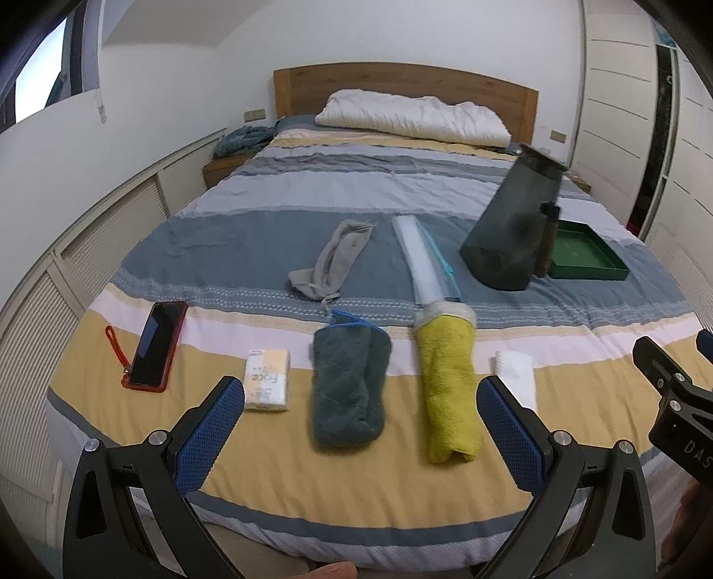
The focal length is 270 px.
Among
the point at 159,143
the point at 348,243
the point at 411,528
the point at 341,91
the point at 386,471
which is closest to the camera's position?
the point at 411,528

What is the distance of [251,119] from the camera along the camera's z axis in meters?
1.498

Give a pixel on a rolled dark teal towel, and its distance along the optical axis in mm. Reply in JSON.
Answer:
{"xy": [348, 387], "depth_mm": 239}

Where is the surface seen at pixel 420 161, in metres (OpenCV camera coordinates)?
(0.247, -0.543, 0.932)

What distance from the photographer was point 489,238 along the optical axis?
14.92 inches

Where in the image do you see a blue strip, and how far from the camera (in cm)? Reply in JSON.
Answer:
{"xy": [425, 262], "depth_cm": 44.5}

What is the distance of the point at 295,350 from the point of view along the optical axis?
0.341m

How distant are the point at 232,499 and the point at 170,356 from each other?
212 mm

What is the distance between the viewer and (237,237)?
54.5cm

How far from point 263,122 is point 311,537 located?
6.824ft

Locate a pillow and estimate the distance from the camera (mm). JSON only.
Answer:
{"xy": [410, 118], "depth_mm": 1138}

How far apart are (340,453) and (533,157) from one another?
0.406 metres

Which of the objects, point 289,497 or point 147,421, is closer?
point 289,497

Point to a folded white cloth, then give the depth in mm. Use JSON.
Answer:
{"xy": [517, 378], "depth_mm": 287}

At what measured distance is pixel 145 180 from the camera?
94.7 centimetres

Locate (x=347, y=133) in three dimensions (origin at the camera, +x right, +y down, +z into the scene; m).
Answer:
(-0.046, -0.868, 1.208)

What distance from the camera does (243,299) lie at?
41.0 cm

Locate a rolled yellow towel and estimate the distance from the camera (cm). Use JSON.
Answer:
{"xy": [448, 392], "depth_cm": 24.4}

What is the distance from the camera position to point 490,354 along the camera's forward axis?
0.337 metres

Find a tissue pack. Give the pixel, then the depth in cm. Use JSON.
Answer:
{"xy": [267, 378], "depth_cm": 28.1}

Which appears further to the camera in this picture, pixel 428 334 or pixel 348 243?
pixel 348 243

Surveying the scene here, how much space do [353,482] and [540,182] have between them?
399mm

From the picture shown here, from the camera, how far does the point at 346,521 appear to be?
0.651 feet
